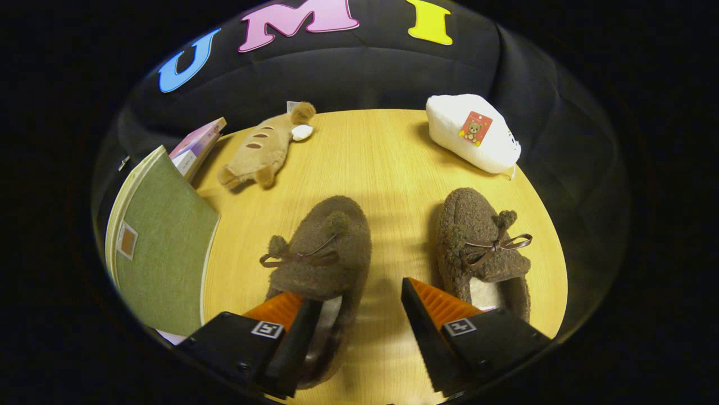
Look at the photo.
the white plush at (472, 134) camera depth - 20.5 centimetres
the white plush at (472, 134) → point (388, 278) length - 24.3 centimetres
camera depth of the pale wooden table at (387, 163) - 30.4 centimetres
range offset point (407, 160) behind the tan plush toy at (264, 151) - 5.0 centimetres
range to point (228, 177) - 24.4 centimetres
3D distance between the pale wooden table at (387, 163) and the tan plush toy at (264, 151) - 21.0 centimetres
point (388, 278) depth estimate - 19.0 centimetres
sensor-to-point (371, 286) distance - 18.6 centimetres
